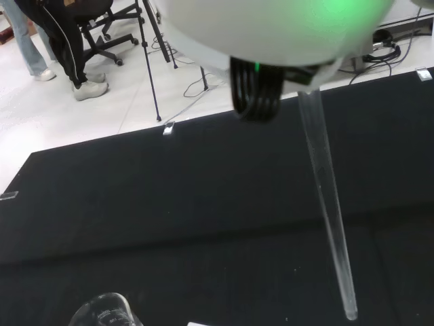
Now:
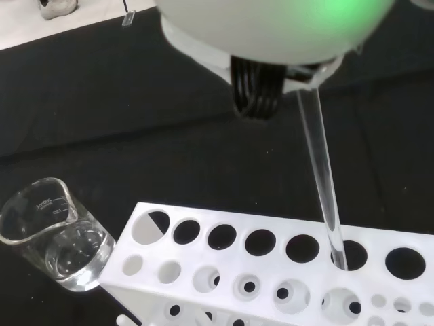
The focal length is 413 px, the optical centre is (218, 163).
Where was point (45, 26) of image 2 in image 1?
[78, 107]
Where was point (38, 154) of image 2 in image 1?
[88, 255]
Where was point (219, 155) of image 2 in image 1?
[252, 269]
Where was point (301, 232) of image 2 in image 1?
out of view
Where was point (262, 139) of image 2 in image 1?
[290, 256]
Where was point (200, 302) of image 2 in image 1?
out of view
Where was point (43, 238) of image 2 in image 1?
out of view
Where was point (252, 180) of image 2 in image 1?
[282, 296]
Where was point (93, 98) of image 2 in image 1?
[137, 203]
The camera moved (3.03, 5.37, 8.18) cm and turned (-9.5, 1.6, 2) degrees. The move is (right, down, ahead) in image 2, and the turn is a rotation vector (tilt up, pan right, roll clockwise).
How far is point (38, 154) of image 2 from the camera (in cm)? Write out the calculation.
Same point in image 1: (88, 255)
Lens distortion: small
With the camera's turn undone = (88, 255) rotated by (9.5, -1.6, -2) degrees = (80, 190)
Parallax in x = 80 - 38 = 42 px
Pixels from centre = 80 - 218 = -138 px
Depth = (focal length * move right - pixels from centre * move ahead) / parallax = (413 * 3.03 - (-138) * 8.18) / 42 = (1251.39 - (-1128.84)) / 42 = 2380.23 / 42 = 56.7 cm
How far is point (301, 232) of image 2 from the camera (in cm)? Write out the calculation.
Same point in image 1: out of view, so can't triangulate
Estimated depth: about 27.9 cm
